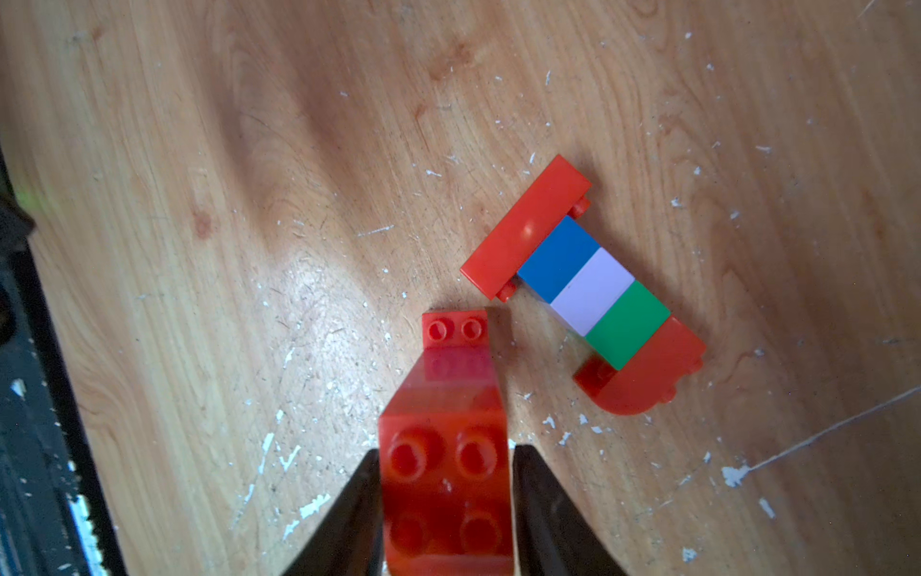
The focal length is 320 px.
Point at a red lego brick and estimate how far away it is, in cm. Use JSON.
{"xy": [554, 197], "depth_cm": 13.8}
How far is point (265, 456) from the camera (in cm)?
18.8
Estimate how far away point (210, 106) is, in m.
0.193
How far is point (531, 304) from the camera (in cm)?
17.2
